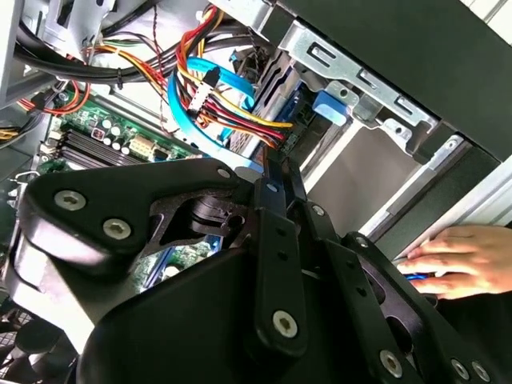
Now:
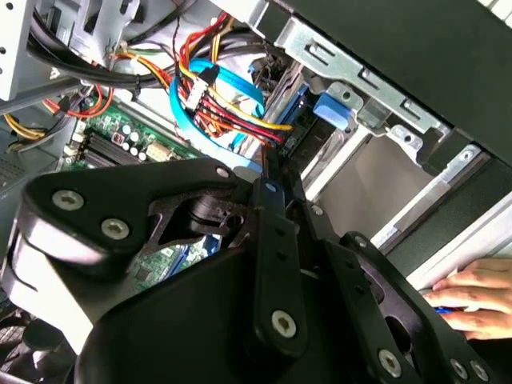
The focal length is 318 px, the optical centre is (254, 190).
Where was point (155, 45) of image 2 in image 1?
[132, 35]
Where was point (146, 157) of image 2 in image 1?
[130, 151]
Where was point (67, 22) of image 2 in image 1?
[32, 11]
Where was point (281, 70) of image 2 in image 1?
[264, 59]
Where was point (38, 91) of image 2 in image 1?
[13, 90]
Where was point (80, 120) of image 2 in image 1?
[55, 116]
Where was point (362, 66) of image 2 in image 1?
[360, 67]
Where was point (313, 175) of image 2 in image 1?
[309, 166]
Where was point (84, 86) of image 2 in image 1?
[59, 81]
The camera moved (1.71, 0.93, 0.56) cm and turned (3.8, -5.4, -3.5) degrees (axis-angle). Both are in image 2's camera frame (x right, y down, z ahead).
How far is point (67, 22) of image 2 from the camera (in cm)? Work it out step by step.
In image 1: (32, 11)
Lens distortion: small
Corrected for the turn = (32, 11) rotated by (-3.8, 5.4, 3.5) degrees = (90, 36)
Parallax in x = 90 - 67 = 23 px
Pixels from centre = 90 - 254 = -164 px
Depth = (focal length * move right - pixels from centre * move ahead) / parallax = (318 * 1.71 - (-164) * 0.56) / 23 = (543.78 - (-91.84)) / 23 = 635.62 / 23 = 27.6 cm
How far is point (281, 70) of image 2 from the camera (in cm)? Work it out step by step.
In image 1: (264, 59)
Lens distortion: small
Corrected for the turn = (264, 59) rotated by (-3.8, 5.4, 3.5) degrees = (301, 84)
Parallax in x = 301 - 281 = 20 px
Pixels from centre = 301 - 254 = 47 px
Depth = (focal length * move right - pixels from centre * move ahead) / parallax = (318 * 1.71 - 47 * 0.56) / 20 = (543.78 - 26.32) / 20 = 517.46 / 20 = 25.9 cm
